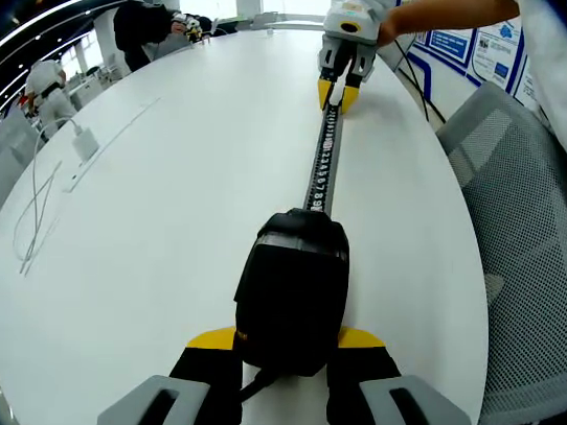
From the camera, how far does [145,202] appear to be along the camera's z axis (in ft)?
0.71

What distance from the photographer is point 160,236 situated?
189mm

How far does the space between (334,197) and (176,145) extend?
228 mm

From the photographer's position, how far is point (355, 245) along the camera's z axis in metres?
0.18

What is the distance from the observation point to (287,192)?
217mm

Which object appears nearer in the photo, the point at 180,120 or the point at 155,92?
the point at 180,120

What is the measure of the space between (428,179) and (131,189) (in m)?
0.37

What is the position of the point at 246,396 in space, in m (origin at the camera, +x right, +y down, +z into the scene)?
(-0.026, 0.118, 0.105)

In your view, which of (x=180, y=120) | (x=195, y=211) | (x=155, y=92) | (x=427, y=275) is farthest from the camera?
(x=155, y=92)

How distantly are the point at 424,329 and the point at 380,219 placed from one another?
0.11 metres

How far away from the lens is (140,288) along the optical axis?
15.6 centimetres

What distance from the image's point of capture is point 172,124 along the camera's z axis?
0.32 metres

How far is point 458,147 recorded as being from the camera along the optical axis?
276mm

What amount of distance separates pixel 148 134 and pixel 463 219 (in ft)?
1.57

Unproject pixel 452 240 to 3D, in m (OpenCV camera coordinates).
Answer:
(0.173, 0.026, 0.178)

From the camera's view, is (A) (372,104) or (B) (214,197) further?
(A) (372,104)

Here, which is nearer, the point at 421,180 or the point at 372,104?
the point at 421,180

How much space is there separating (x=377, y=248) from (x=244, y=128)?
0.764 feet

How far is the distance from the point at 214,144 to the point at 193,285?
0.613 feet

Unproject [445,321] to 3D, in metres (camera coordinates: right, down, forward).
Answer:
(0.134, 0.088, 0.131)

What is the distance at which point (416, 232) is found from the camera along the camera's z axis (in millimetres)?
186

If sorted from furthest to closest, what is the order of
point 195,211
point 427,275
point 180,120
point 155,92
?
point 155,92, point 180,120, point 195,211, point 427,275

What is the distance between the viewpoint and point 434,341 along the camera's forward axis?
122mm
